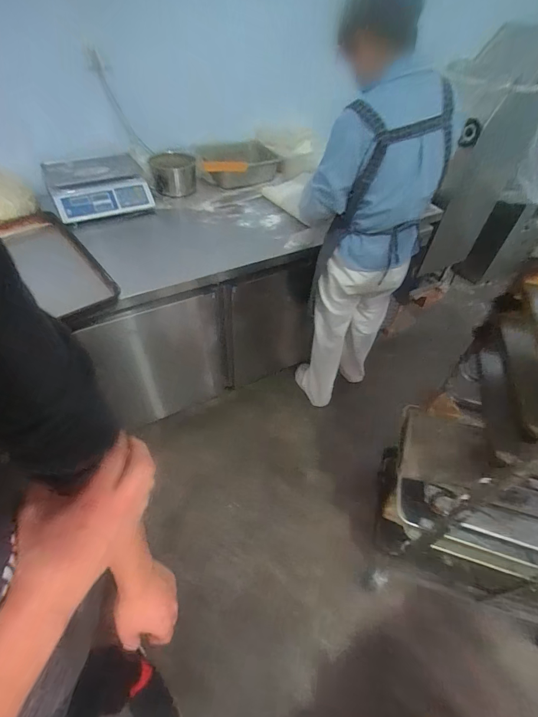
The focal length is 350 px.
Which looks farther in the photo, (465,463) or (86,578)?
(465,463)

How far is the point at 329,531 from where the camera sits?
137.7 centimetres

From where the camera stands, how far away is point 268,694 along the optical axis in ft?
3.505

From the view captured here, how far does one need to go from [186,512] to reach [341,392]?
0.906m

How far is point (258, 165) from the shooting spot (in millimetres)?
1426

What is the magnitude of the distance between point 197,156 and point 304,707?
2064 millimetres

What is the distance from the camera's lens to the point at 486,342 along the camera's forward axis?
0.916 metres

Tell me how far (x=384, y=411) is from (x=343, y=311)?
624 millimetres

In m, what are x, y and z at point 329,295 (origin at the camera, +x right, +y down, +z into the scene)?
(0.224, -0.235, 1.310)

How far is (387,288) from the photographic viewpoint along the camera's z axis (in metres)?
1.255

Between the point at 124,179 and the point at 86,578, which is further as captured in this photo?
the point at 124,179

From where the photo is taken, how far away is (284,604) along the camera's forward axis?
121.7 cm

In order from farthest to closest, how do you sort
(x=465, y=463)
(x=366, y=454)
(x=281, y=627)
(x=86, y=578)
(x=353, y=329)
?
(x=366, y=454)
(x=353, y=329)
(x=281, y=627)
(x=465, y=463)
(x=86, y=578)

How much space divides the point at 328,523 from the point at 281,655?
449 mm

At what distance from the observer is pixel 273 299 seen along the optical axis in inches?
56.12

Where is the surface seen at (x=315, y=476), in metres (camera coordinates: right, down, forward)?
(0.204, 0.513, 1.539)

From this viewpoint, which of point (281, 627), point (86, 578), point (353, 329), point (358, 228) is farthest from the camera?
point (353, 329)

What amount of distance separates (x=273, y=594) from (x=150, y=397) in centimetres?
109.7

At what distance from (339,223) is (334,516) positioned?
3.630 ft

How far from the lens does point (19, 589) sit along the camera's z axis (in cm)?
30.6

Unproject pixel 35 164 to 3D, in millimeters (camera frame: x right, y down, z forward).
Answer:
(-950, -789, 1433)

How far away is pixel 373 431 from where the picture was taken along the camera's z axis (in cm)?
169.2

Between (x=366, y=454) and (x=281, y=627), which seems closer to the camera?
(x=281, y=627)
